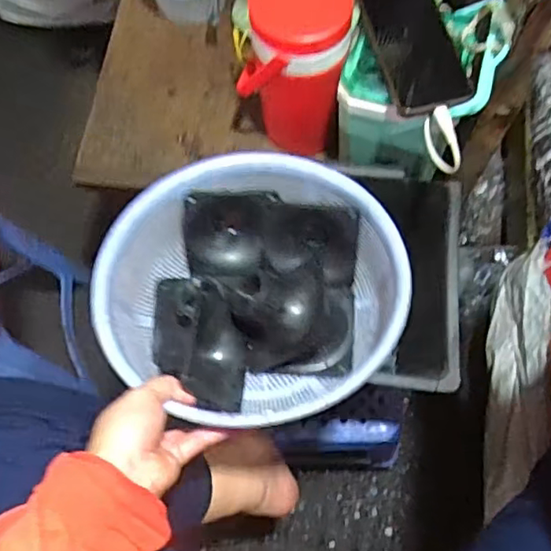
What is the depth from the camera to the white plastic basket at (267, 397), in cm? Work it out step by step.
Edges: (90, 289), (411, 289)
Actual size across the line of sight ≈ 29.1 cm
Size in the image = 411 − 90 = 321 px
Focal length ≈ 600 px
Depth = focal length × actual size ÷ size in the image = 600 × 29.1 ÷ 321 = 54.4 cm
